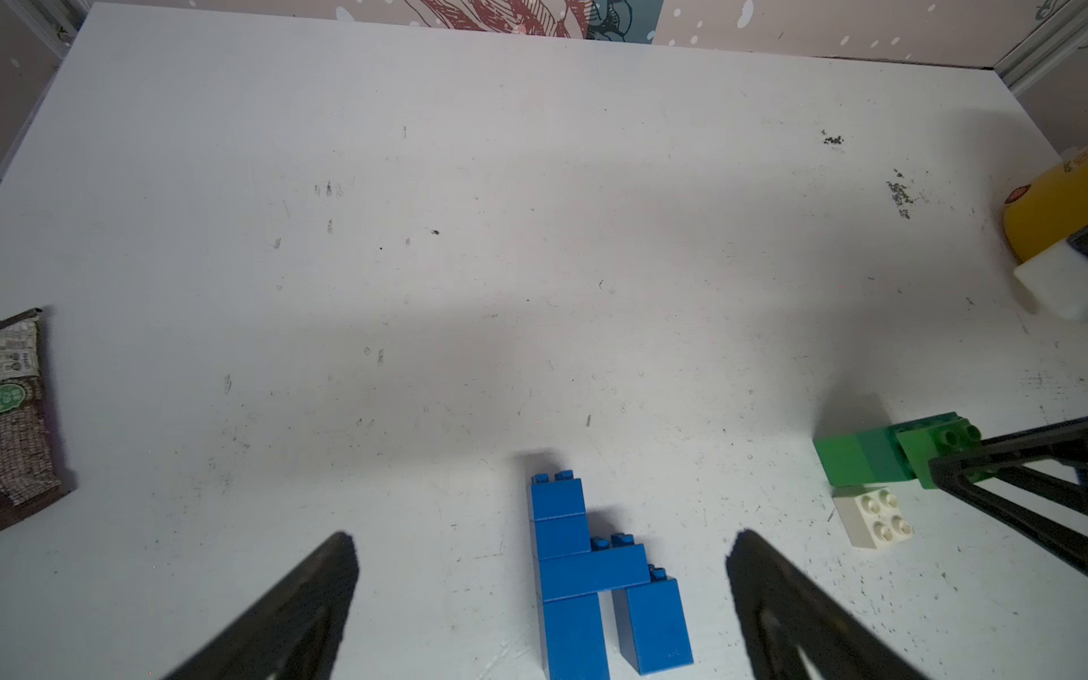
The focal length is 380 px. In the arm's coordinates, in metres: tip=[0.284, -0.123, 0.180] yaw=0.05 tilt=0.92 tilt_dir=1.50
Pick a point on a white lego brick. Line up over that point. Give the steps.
White lego brick: at (870, 515)
Where the gripper would land: (501, 533)
Gap right in the picture ≈ 0.254 m
Gap up in the picture ≈ 0.009 m
Picture right, in the arm's axes = (cos(yaw), sin(yaw)) = (cos(0.05), sin(0.05)) = (0.999, 0.050)
Picture up, in the arm's axes = (-sin(yaw), cos(yaw)) = (-0.050, 0.999)
Move = gap right × picture right + gap up × picture up = 0.254 × (0.999, 0.050) + 0.009 × (-0.050, 0.999) = (0.253, 0.022) m
Target = tip + move = (0.284, -0.123) + (0.253, 0.022) = (0.537, -0.101) m
Distance to move = √(0.253² + 0.022²) = 0.254 m
Lined up before the move (within 0.02 m)? 0.254 ≥ 0.02, so no
